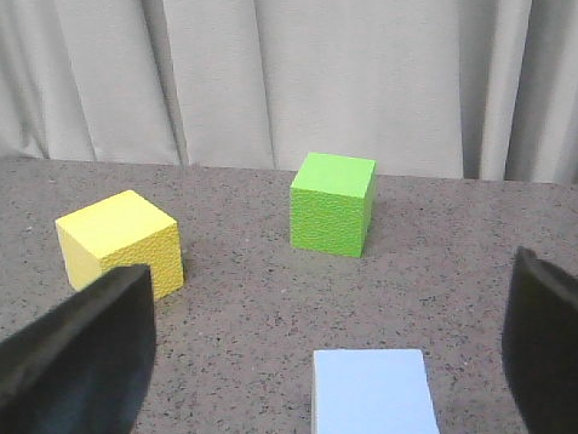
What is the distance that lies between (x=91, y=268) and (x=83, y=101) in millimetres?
235

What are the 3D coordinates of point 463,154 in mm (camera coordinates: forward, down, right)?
(601, -64, 180)

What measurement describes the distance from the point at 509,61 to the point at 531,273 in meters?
0.48

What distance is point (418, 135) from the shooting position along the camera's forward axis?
0.58 metres

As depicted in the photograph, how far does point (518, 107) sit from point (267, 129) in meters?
0.26

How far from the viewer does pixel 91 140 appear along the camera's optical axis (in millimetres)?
620

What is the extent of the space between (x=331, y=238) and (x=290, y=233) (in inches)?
1.89

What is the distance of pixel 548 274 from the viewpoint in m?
0.10

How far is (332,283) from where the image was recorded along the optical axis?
470 mm

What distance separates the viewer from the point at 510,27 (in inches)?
20.08

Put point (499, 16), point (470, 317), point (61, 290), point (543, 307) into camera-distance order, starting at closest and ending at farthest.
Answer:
point (543, 307), point (470, 317), point (61, 290), point (499, 16)

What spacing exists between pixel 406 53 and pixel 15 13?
36.9 centimetres

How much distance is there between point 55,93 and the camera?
0.60 metres

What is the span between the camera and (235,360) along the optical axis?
40.9 cm

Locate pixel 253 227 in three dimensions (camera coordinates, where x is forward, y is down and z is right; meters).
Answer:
(0.532, 0.009, -0.031)

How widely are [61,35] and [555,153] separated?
49.9 centimetres

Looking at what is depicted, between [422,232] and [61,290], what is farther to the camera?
[422,232]

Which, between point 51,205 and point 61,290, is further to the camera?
point 51,205

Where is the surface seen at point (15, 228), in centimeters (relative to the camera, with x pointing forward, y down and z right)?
(53.5, 0.9, -23.5)

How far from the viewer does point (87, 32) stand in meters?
0.54

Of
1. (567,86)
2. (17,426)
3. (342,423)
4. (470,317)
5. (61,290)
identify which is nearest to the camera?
(17,426)

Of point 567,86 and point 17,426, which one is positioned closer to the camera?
point 17,426

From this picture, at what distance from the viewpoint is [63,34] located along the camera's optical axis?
0.55 meters
